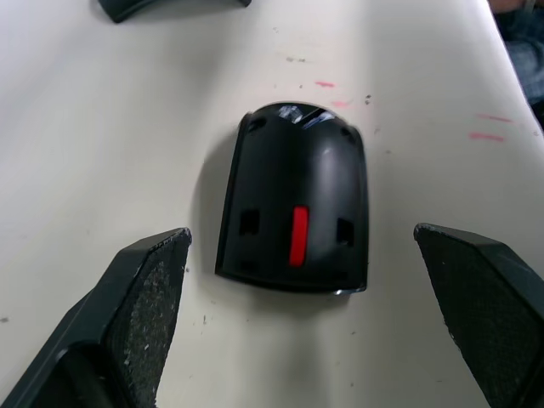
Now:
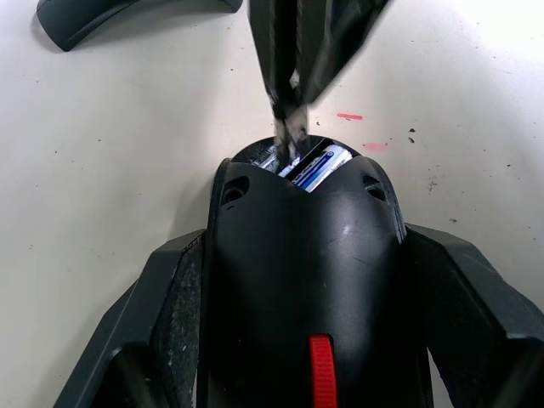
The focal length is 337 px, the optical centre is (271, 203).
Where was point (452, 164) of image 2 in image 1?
[393, 119]
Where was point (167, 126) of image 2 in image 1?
[192, 79]
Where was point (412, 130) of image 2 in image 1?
[368, 96]
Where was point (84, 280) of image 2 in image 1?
[134, 165]
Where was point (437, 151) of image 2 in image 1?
[384, 111]
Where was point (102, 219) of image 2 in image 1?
[146, 132]
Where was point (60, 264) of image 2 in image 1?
[117, 155]
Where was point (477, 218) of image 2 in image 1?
[404, 152]
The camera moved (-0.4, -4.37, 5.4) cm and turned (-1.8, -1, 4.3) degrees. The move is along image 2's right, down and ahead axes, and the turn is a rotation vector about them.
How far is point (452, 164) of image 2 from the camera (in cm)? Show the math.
Match in image 1: (393, 119)
Lens distortion: small
Without the rotation = (393, 119) rotated by (1.8, 1, -4.3) degrees = (394, 98)
Parallax in y = 98 − 164 = -66 px
Pixels from centre = 98 − 203 = -105 px
Depth = (focal length × move down − pixels from centre × move ahead) / parallax = (337 × (-4.37) − (-105) × 5.4) / (-66) = (-1472.69 − (-567)) / (-66) = -905.69 / (-66) = 13.7 cm
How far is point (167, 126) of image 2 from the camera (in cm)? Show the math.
Match in image 1: (192, 79)
Lens distortion: small
Without the rotation = (192, 79) rotated by (1.8, 1, -4.3) degrees = (188, 74)
Parallax in y = 74 − 126 = -52 px
Pixels from centre = 74 − 203 = -129 px
Depth = (focal length × move down − pixels from centre × move ahead) / parallax = (337 × (-4.37) − (-129) × 5.4) / (-52) = (-1472.69 − (-696.6)) / (-52) = -776.09 / (-52) = 14.9 cm
